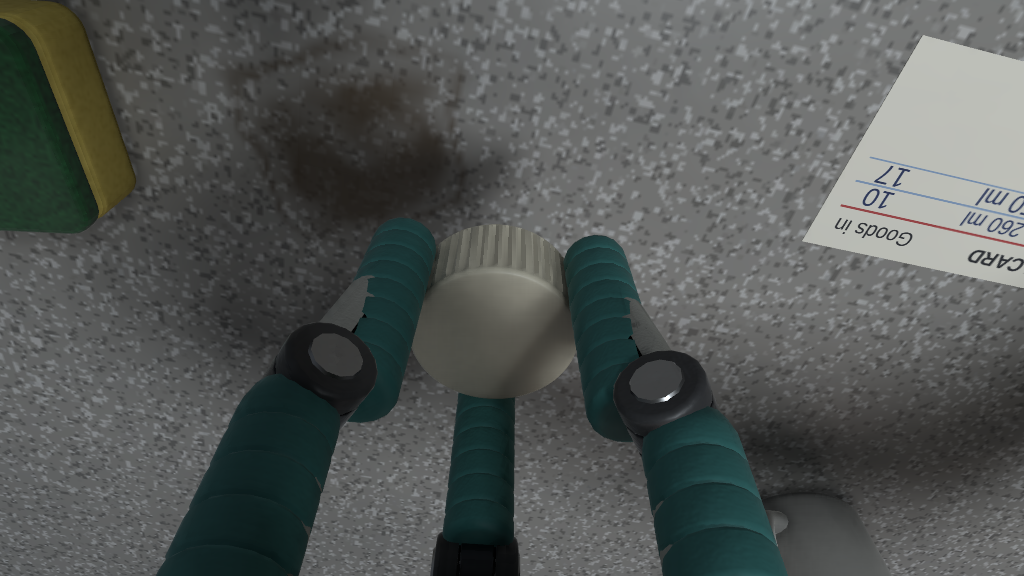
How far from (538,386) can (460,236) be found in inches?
1.48

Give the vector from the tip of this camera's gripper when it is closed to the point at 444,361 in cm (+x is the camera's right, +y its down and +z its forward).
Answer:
(-1.1, 0.7, 0.0)

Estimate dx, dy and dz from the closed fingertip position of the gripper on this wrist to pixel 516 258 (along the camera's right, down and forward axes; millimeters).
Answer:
(5, -14, -10)

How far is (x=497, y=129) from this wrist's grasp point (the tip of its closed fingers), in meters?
0.10

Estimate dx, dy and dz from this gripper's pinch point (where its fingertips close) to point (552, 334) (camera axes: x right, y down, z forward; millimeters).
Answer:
(12, 1, -5)

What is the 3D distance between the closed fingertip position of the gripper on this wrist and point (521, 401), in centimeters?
15.7

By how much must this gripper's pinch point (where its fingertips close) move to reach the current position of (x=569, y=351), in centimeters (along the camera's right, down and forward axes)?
(1.6, 0.5, -0.2)

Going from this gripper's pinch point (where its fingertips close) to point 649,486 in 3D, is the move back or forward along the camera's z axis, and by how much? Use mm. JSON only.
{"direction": "back", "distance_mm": 50}

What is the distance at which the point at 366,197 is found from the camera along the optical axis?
220 mm

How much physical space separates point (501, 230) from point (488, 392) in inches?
1.45

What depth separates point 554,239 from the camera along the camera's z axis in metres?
0.23

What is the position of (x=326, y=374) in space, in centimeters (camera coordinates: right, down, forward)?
(-2.5, 1.2, 8.1)

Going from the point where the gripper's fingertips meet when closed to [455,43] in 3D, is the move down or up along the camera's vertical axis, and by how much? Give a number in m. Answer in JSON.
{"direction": "up", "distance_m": 0.086}

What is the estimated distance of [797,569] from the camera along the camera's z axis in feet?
0.92

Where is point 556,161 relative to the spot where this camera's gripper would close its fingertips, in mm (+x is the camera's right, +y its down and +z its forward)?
(20, -53, 81)

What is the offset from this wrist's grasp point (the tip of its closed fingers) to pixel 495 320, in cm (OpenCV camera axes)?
(0.0, -0.2, -0.7)

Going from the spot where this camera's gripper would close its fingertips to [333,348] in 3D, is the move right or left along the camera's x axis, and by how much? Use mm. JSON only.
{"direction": "left", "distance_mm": 22}

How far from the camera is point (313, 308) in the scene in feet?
0.82

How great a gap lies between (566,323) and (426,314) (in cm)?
2.9

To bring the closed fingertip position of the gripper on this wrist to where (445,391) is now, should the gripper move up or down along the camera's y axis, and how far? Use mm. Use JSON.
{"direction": "down", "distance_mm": 39}
